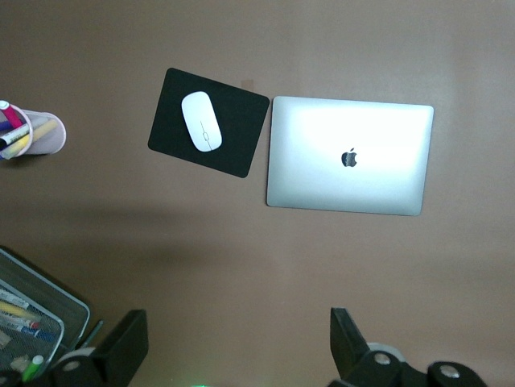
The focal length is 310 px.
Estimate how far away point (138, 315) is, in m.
0.142
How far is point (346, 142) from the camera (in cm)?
59.5
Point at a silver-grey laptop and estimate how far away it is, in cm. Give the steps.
Location: (352, 156)
Opposite edges: (269, 151), (427, 161)
Span in pixels = √((427 - 269)² + (161 - 151)²) = 158 px
Actual span ≈ 30.2 cm
Depth = focal length × actual span / span in pixels = 310 × 30.2 / 158 = 59.3 cm
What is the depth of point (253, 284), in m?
0.646
